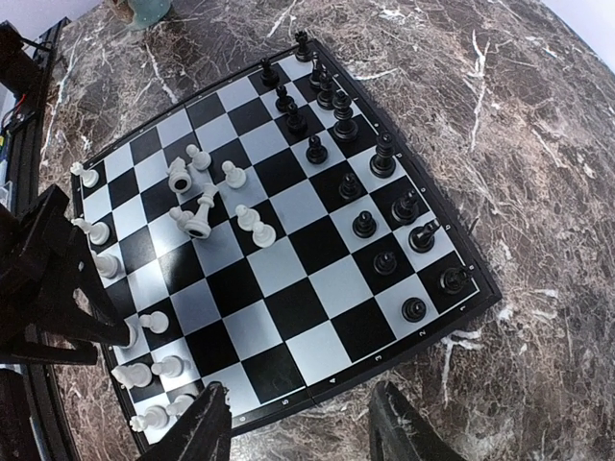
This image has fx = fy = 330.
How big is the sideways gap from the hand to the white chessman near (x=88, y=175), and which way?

19.7 cm left

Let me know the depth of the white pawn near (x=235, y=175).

23.5 cm

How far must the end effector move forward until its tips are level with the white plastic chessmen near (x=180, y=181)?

17.1 cm

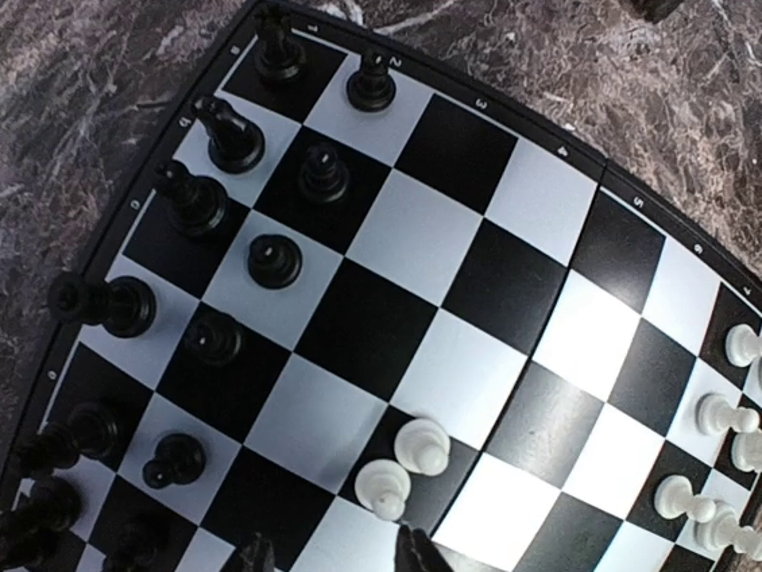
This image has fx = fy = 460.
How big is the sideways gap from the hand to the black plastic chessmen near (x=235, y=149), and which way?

2.8 cm left

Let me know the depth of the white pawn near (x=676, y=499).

11.6 cm

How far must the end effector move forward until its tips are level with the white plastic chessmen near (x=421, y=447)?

3.3 cm

